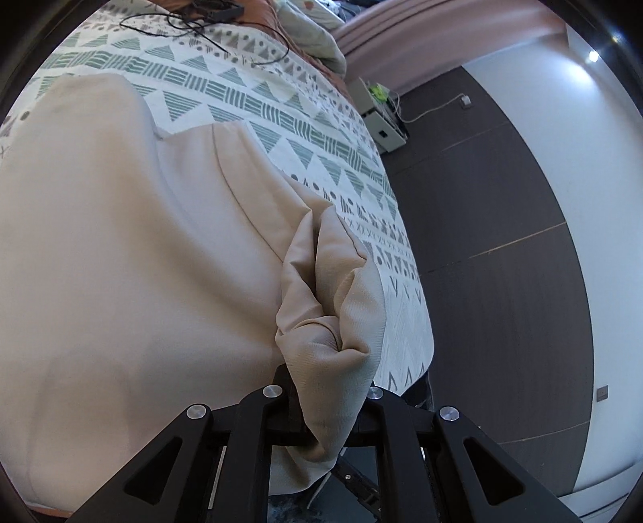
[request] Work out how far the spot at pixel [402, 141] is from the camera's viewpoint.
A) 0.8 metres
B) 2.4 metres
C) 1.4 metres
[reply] C
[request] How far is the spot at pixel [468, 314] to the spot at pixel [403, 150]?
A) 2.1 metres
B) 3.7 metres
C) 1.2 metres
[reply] C
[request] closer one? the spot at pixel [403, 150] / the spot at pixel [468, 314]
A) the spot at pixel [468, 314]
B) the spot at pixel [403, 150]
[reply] A
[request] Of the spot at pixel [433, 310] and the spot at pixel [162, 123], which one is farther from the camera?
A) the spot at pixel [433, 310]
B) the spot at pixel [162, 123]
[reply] A
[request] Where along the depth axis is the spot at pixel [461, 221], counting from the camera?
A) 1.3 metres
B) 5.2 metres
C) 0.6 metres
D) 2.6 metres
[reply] A
